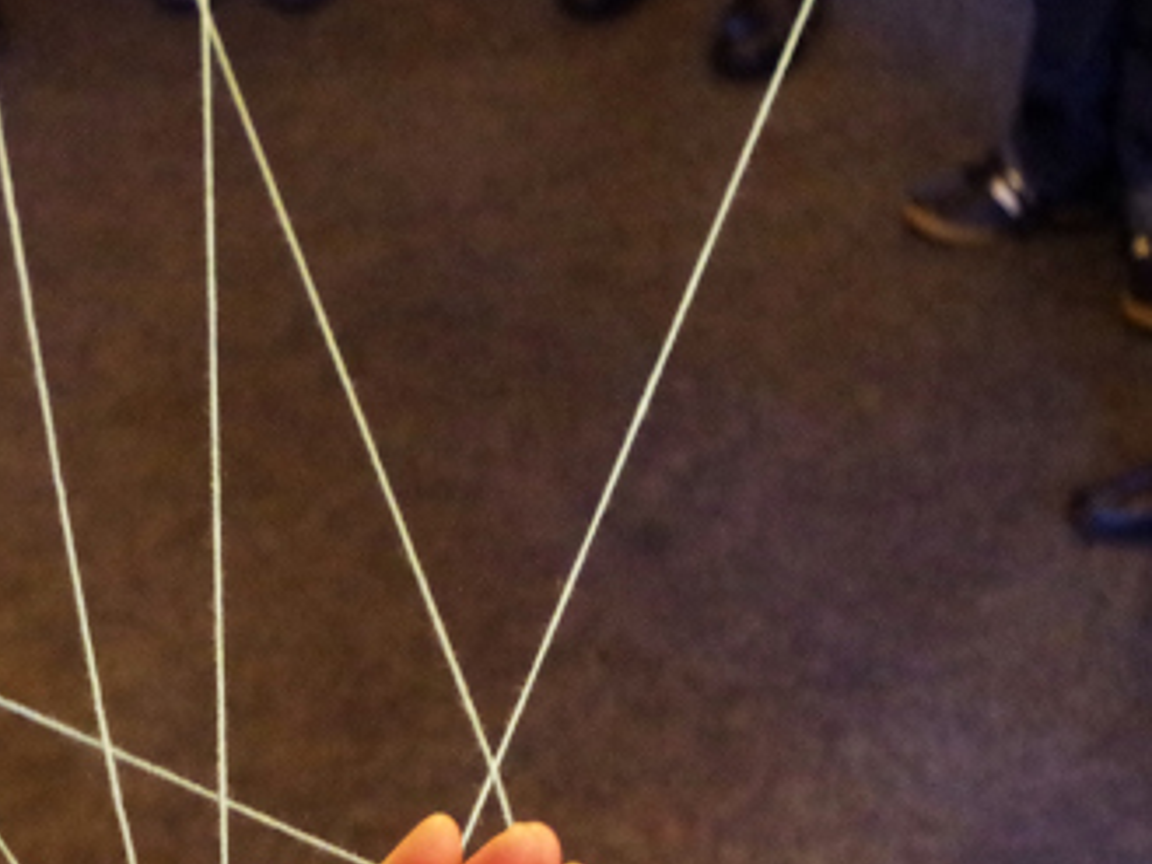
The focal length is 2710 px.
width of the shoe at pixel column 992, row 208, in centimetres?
10 cm

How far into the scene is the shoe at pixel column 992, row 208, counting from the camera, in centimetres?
306 cm

